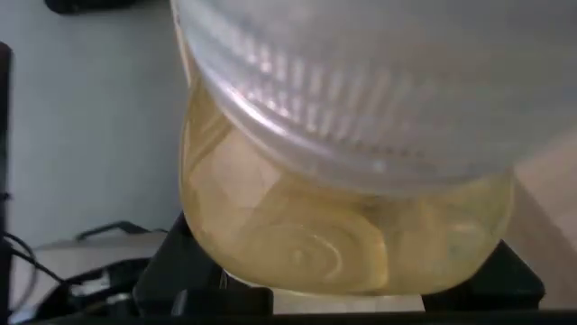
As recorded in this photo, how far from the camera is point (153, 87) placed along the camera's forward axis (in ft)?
4.828

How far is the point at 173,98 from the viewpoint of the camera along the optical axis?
4.750 ft

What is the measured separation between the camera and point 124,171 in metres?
1.183

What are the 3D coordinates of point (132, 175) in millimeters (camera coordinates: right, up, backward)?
(-622, -58, -1177)

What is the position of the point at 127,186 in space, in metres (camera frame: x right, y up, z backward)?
(-0.630, -0.100, -1.151)

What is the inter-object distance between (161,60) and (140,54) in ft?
0.405

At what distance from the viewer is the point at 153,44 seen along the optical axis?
1656 mm

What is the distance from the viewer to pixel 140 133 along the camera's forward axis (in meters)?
1.300

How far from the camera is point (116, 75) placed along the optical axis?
1.481 meters

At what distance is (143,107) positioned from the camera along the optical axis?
1.385 meters

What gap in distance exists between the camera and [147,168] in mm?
1202

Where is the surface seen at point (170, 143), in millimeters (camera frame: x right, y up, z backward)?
(-510, 75, -1282)

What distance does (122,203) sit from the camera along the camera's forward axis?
1109 mm
